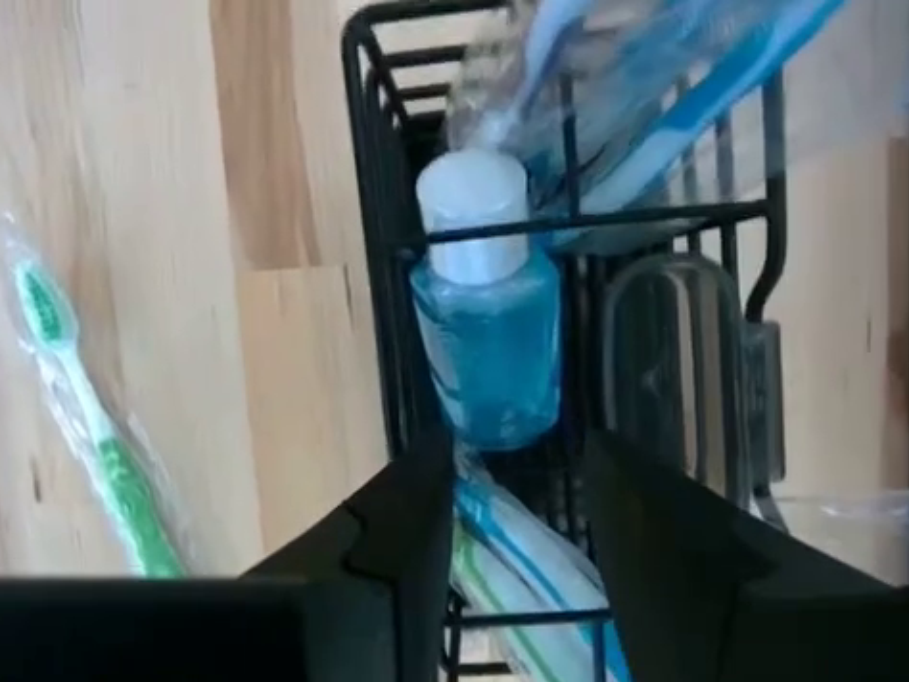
Which way should I push the green toothbrush at pixel (x=121, y=485) to get it closer to the white cap at pixel (x=474, y=181): right or left, from the camera's view? Return JSON.
=> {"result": "right"}
Would sliding the green toothbrush at pixel (x=121, y=485) rightward in the image start closing the horizontal gap to the white cap at pixel (x=474, y=181)? Return JSON.
=> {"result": "yes"}
